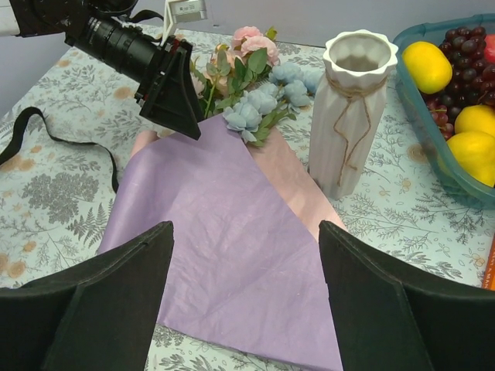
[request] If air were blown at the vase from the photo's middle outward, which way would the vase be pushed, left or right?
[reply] right
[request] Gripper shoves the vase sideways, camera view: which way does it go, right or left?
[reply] right
